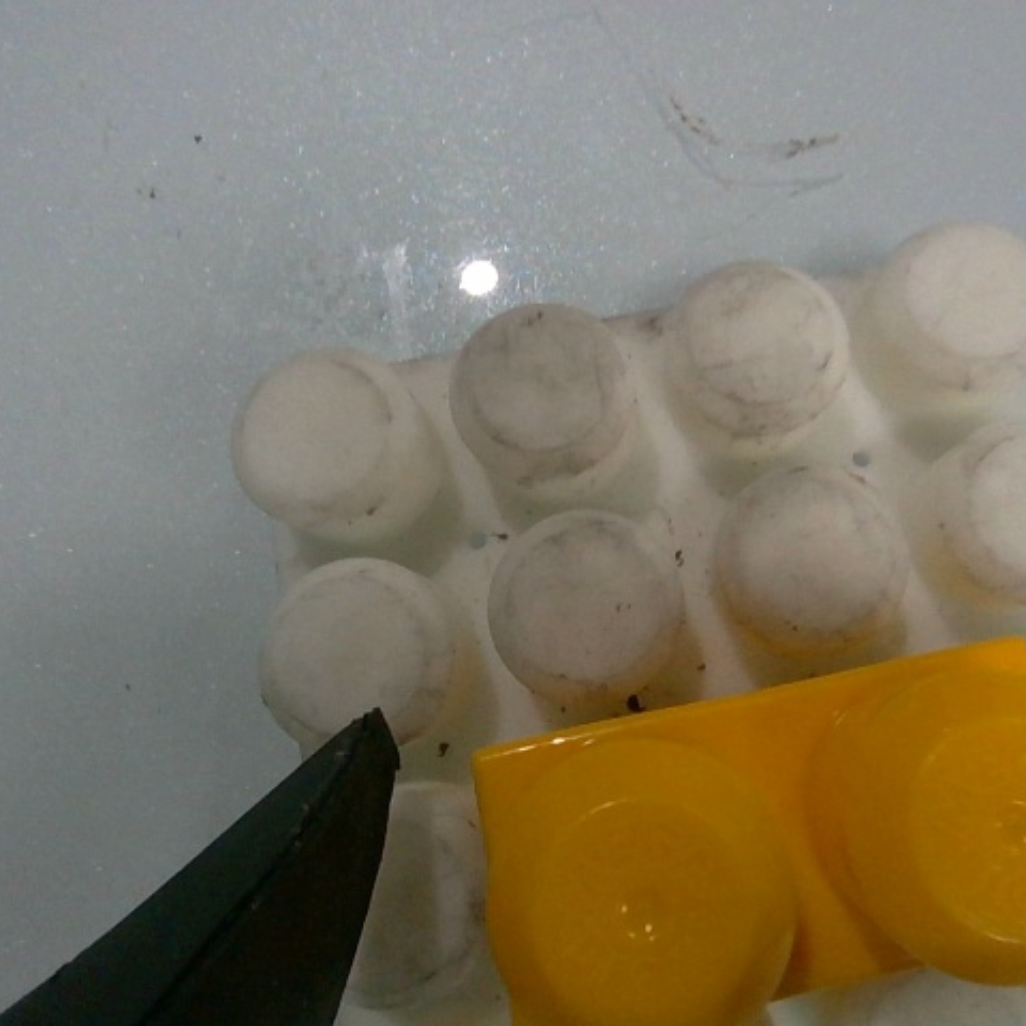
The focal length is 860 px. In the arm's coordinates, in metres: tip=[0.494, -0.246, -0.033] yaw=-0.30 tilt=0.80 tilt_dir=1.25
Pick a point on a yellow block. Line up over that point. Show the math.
Yellow block: at (809, 845)
Going straight down, the gripper lands at: (710, 704)
Gap right in the picture ≈ 0.009 m
Gap up in the picture ≈ -0.015 m
Picture right, in the arm's axes = (cos(yaw), sin(yaw)) = (cos(-0.30), sin(-0.30)) = (0.955, -0.296)
Picture up, in the arm's axes = (-sin(yaw), cos(yaw)) = (0.296, 0.955)
Move = gap right * picture right + gap up * picture up = 0.009 * (0.955, -0.296) + (-0.015) * (0.296, 0.955) = (0.004, -0.017) m
Goal = tip + move = (0.494, -0.246) + (0.004, -0.017) = (0.498, -0.263) m
Distance to move = sqrt(0.004^2 + (-0.017)^2) = 0.017 m
Lined up before the move (within 0.02 m)? 0.017 < 0.02, so yes
